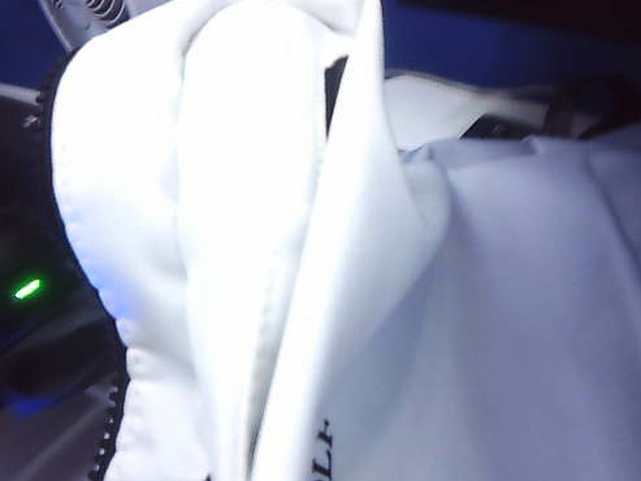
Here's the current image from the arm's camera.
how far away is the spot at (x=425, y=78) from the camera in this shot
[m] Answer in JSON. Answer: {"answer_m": 0.669}
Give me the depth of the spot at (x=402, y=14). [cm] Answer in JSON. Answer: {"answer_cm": 64.1}
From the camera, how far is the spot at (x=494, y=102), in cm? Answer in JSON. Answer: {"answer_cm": 60.7}
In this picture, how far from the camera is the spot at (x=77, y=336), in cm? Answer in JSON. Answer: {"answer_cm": 36.7}
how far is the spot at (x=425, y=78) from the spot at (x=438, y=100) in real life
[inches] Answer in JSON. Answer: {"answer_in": 2.1}
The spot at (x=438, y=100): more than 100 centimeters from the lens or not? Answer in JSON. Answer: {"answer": false}
